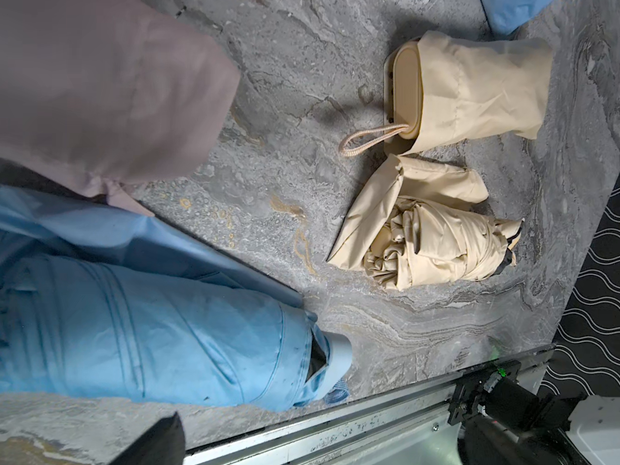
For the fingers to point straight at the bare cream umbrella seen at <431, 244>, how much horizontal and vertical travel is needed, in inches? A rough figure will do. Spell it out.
Three inches right and zero inches up.
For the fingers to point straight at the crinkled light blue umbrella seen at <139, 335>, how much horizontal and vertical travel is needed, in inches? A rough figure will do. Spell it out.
Three inches left and zero inches up.
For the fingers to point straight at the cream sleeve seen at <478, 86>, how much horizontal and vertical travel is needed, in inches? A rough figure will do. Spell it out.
Four inches right and four inches up.
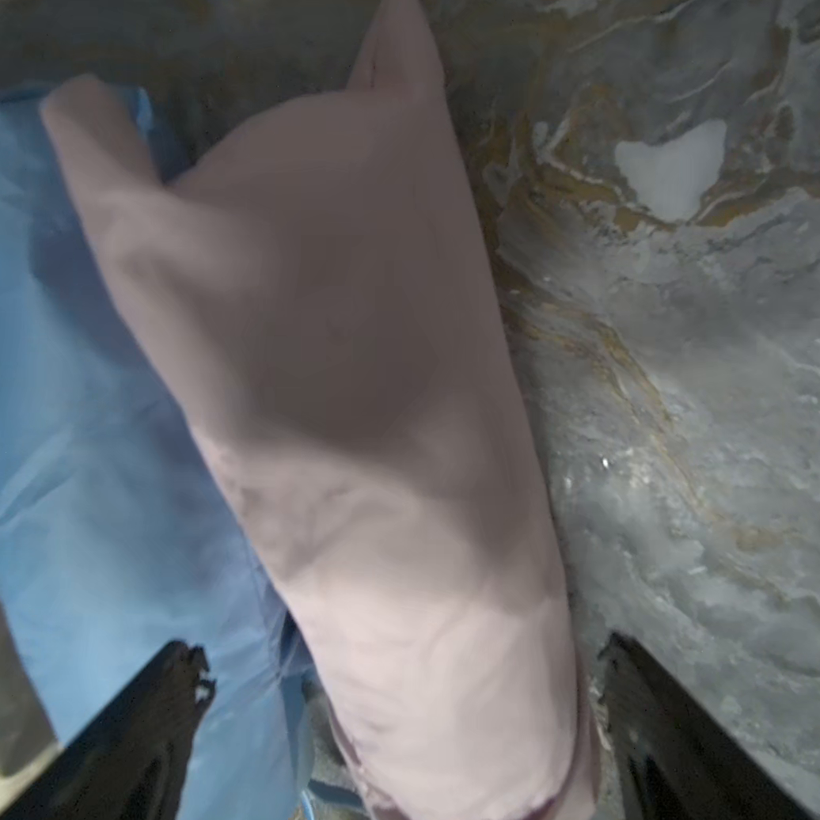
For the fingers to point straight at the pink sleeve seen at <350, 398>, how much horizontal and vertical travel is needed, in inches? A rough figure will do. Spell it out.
Zero inches left and two inches up.
